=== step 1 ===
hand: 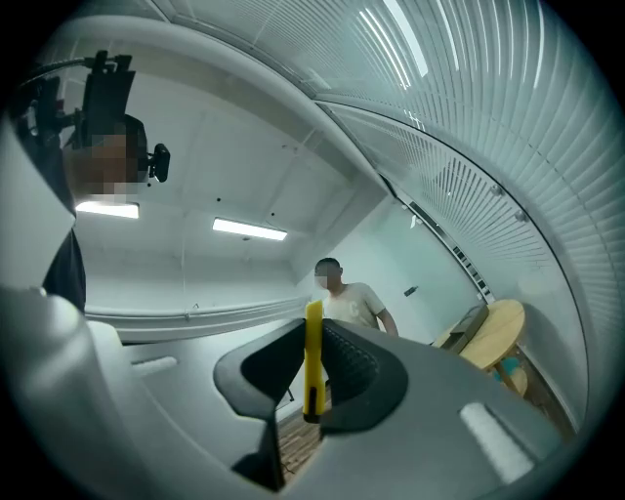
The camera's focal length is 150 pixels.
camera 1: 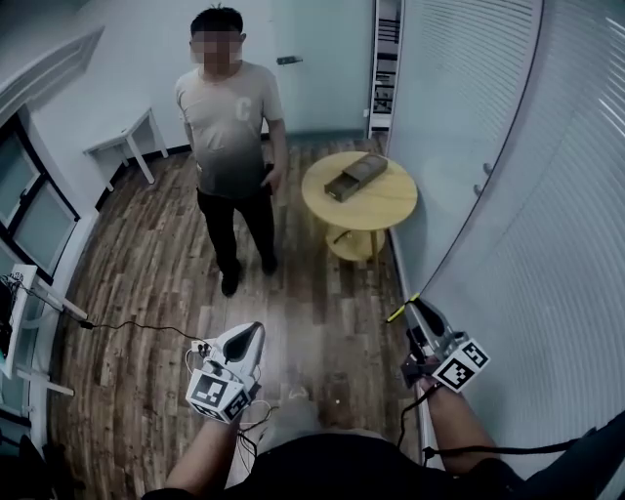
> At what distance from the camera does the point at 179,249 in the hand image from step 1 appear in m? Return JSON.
{"result_m": 2.27}
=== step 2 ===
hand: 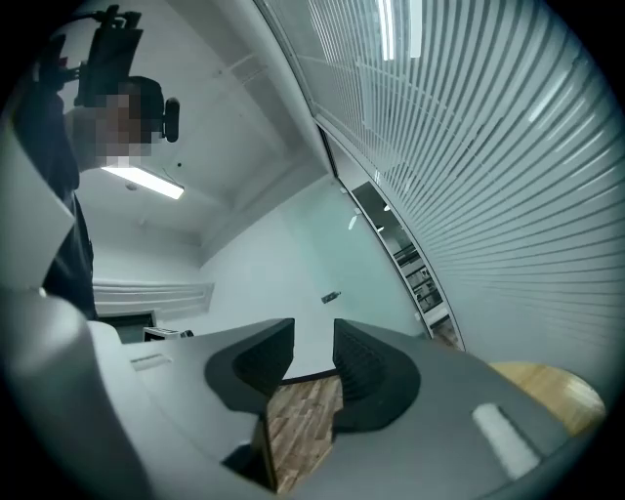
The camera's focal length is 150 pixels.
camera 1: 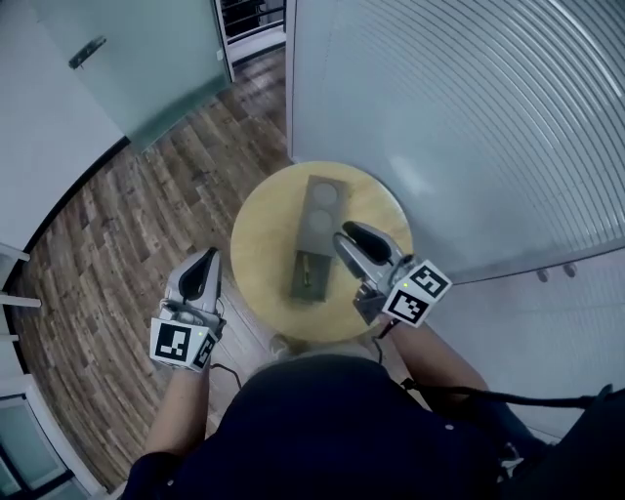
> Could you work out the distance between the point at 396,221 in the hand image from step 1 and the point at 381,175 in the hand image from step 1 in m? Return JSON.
{"result_m": 0.90}
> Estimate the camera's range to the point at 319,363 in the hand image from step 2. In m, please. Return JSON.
{"result_m": 1.58}
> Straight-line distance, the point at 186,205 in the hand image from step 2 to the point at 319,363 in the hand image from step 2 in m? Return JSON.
{"result_m": 3.30}
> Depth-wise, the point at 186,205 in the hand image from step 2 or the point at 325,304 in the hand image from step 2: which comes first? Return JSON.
{"result": "point at 325,304 in the hand image from step 2"}
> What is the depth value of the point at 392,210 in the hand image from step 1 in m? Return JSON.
{"result_m": 2.29}
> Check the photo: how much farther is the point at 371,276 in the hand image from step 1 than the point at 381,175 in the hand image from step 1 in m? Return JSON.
{"result_m": 0.79}
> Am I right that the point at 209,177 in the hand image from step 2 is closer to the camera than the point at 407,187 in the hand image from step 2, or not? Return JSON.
{"result": false}
